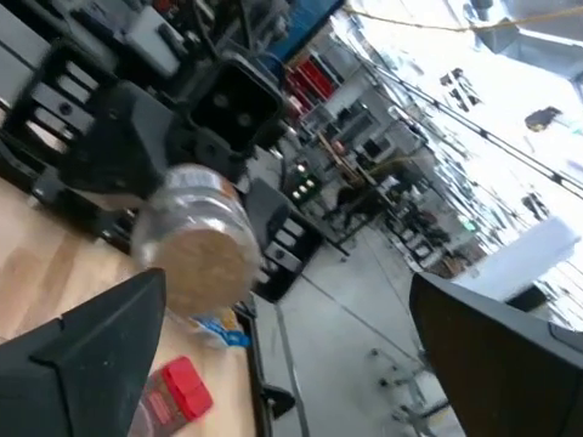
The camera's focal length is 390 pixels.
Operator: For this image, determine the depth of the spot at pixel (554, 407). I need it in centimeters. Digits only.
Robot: 6.6
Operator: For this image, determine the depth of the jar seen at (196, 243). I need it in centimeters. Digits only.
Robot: 11.4
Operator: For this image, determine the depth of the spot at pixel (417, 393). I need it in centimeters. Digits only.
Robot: 368.4
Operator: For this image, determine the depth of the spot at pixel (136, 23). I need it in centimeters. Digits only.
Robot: 111.4
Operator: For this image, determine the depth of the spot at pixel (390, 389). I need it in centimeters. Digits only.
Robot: 363.6
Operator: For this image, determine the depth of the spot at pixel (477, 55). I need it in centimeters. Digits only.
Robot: 442.2
